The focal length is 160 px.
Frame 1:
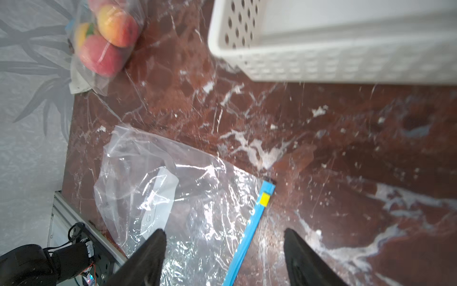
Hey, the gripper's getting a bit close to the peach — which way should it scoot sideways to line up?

left

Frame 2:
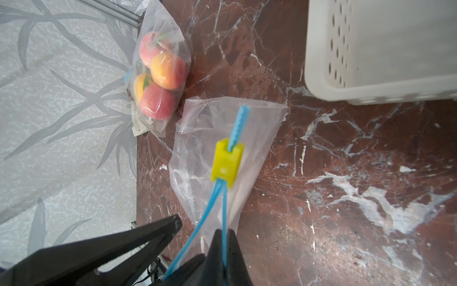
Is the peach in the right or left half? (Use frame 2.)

left

